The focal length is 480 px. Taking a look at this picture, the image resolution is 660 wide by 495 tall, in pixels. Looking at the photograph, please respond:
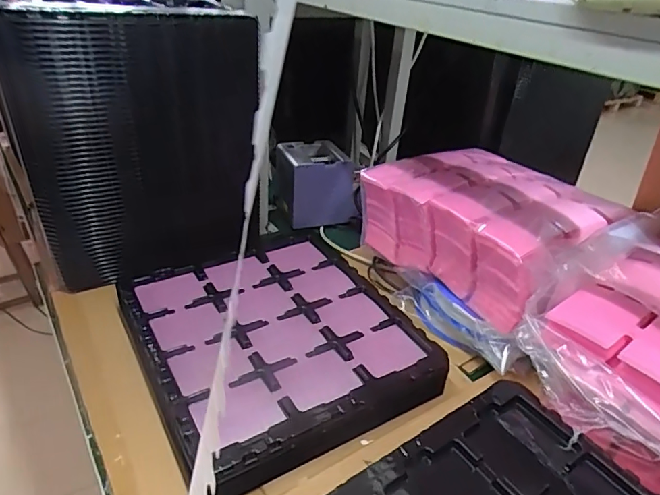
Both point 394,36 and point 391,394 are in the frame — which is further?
point 394,36

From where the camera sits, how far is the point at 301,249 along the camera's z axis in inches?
31.70

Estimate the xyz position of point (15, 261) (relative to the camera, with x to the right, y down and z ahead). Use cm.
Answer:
(-111.1, 5.1, 169.8)

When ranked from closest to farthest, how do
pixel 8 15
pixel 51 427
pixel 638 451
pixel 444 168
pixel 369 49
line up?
pixel 638 451 → pixel 8 15 → pixel 444 168 → pixel 369 49 → pixel 51 427

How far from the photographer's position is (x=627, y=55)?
1.147 feet

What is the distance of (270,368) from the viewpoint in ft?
1.940

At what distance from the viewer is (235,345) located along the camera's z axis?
0.623 metres

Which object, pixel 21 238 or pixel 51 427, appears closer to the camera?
pixel 51 427

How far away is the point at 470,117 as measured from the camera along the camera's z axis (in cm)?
100.6

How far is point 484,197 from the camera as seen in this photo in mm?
701

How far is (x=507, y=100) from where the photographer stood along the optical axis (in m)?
0.905

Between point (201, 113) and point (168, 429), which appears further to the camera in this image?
point (201, 113)

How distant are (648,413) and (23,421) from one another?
1461 millimetres

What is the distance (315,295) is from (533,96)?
608 millimetres

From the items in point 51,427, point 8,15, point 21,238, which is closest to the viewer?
point 8,15

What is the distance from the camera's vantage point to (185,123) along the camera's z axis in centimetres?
95.9

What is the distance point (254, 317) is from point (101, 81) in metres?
0.435

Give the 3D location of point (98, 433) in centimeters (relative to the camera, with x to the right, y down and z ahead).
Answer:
(-26.5, 21.4, 55.1)

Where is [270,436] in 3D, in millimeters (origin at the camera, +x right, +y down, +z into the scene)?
(-62, 199, 504)

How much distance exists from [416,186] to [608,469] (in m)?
0.399

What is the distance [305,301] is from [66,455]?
970mm

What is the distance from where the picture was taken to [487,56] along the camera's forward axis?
35.55 inches

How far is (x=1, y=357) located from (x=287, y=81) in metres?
1.242
